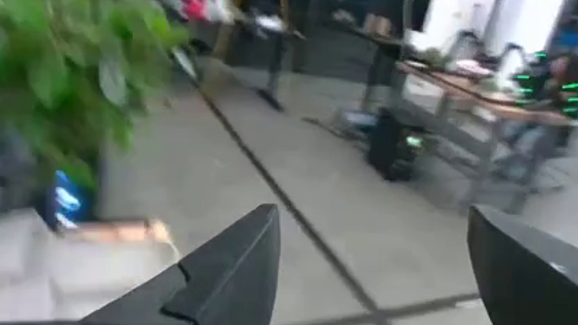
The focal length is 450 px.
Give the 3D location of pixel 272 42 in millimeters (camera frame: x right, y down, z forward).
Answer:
(-158, -1279, 4848)

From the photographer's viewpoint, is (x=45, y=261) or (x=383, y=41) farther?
(x=383, y=41)

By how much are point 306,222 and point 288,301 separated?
2.389ft

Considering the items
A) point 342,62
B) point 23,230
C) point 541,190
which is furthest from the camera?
point 342,62

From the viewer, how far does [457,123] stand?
3.36 m

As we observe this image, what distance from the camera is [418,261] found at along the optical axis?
2.53m

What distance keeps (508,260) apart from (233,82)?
4959 mm

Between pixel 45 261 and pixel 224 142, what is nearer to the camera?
pixel 45 261

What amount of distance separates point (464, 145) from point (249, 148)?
5.299 feet

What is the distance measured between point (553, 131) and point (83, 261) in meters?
3.45

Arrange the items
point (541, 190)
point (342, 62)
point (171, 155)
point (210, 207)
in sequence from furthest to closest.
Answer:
point (342, 62)
point (541, 190)
point (171, 155)
point (210, 207)

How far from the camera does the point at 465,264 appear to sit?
260.1 centimetres

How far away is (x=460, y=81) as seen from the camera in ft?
10.76

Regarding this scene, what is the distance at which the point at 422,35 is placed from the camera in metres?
3.85

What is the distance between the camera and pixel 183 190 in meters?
2.74

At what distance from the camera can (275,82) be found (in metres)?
4.97

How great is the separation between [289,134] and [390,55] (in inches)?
45.28

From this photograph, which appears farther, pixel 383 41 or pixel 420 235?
pixel 383 41

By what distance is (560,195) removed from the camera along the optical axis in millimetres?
3814

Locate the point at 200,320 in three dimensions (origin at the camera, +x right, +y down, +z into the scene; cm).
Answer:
(-1.2, 2.1, 6.4)

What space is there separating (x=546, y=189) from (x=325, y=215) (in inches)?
93.29

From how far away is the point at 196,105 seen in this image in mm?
4246

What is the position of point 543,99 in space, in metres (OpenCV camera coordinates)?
(1.963, -0.484, 3.280)
